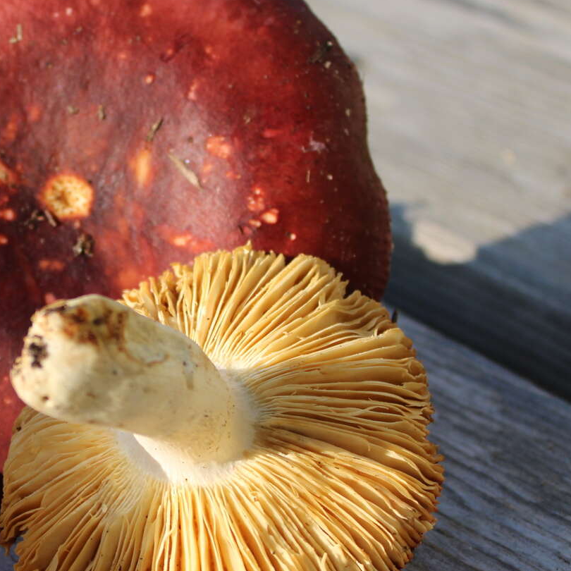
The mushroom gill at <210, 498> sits 13.1 in from the camera.
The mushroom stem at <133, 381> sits 12.3 in from the camera.
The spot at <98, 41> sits 14.8 in from the camera.
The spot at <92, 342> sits 12.0 in from the camera.
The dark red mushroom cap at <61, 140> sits 14.9 in from the camera.
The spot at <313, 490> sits 13.0 in from the camera.
